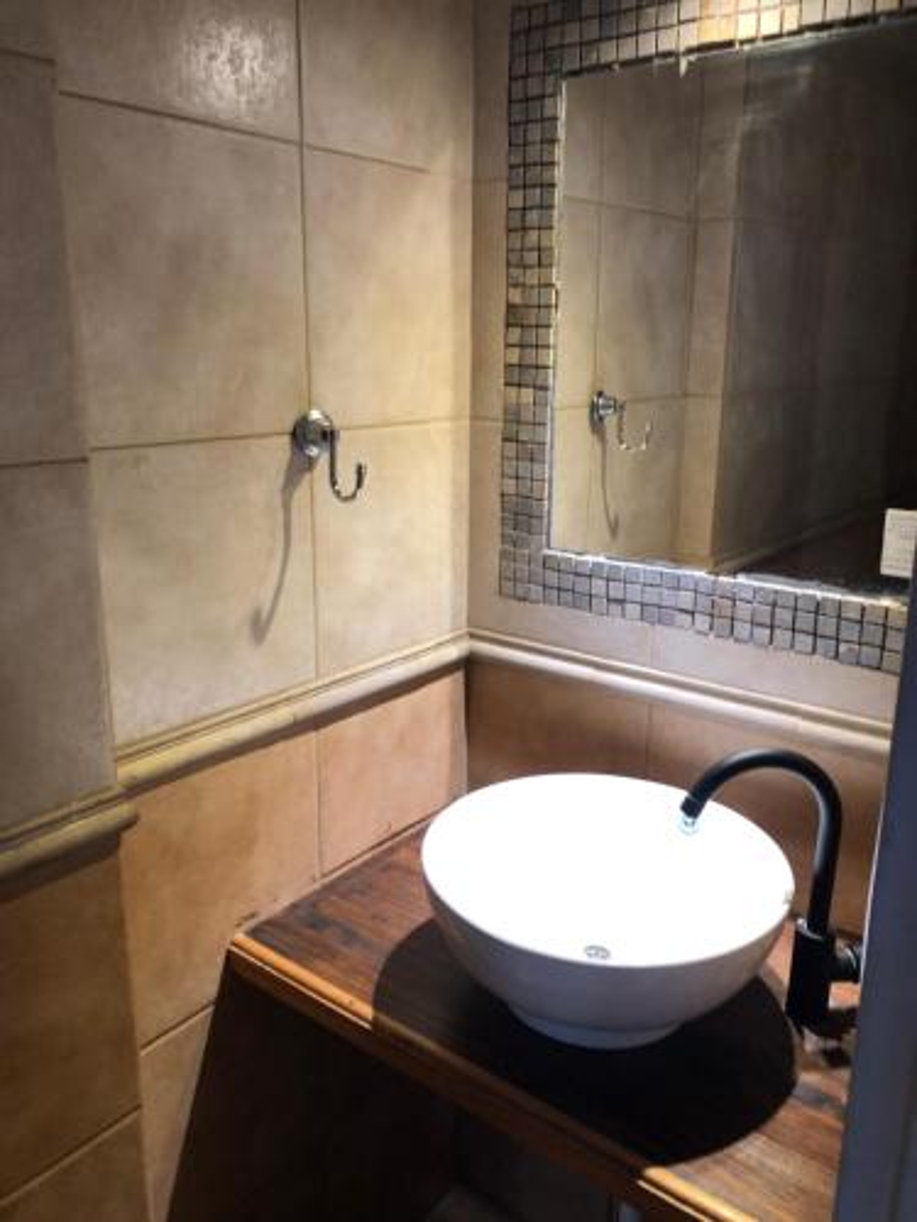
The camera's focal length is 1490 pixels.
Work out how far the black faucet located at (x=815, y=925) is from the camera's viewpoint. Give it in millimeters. around 1563 millimeters
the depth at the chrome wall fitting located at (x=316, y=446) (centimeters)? around 171.5 centimeters
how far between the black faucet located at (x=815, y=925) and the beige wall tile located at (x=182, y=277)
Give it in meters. around 0.945 meters
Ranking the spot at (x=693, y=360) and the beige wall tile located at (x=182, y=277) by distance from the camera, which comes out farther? the spot at (x=693, y=360)
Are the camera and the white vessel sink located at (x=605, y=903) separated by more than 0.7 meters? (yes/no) yes
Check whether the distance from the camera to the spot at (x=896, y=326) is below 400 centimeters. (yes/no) yes
